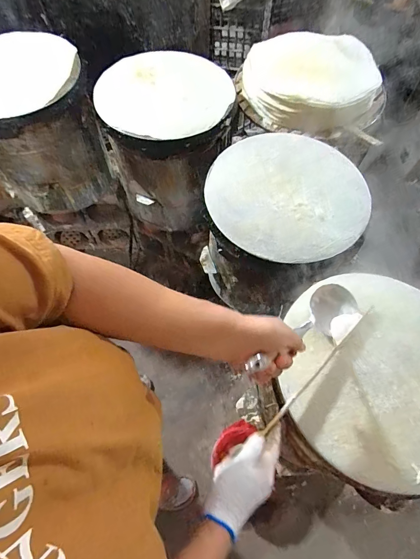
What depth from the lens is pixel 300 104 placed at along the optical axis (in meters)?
0.746

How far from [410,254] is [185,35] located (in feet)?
4.087

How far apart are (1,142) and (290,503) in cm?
139.9

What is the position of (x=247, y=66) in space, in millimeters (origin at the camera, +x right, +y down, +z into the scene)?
(94, -538, 819)

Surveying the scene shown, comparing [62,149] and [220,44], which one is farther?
[220,44]

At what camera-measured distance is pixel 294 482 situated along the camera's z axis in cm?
110.0

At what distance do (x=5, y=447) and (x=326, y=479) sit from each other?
1191 mm

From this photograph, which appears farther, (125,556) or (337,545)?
(337,545)

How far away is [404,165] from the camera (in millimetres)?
1306

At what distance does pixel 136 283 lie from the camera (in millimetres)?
327

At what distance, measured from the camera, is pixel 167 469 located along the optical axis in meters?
1.129

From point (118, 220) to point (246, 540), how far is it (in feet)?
4.162

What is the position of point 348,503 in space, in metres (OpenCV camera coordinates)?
(0.451, 0.731, 1.048)

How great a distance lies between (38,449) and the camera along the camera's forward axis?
194 mm

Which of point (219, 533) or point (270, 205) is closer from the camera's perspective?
point (219, 533)

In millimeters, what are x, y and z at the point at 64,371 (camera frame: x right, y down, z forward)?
(-111, 70, 245)

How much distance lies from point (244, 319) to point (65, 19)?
1365 mm

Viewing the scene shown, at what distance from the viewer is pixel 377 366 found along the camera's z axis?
546 millimetres

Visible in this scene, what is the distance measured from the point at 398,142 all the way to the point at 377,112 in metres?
0.592

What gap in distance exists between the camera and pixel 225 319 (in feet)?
1.168

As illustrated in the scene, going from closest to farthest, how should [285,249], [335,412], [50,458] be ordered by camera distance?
1. [50,458]
2. [335,412]
3. [285,249]

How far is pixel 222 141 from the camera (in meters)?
0.820

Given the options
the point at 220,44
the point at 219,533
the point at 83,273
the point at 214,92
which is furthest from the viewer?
the point at 220,44
